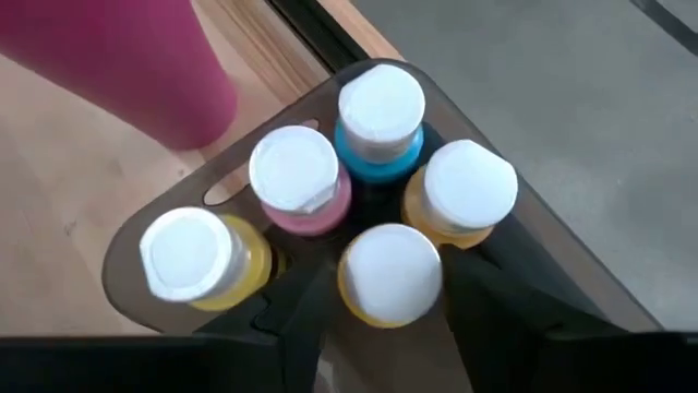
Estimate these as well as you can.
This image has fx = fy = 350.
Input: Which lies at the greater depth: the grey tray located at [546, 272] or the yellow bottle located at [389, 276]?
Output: The grey tray.
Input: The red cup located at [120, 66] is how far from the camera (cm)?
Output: About 13.7 centimeters.
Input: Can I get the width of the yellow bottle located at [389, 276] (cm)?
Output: About 2.9 centimeters.
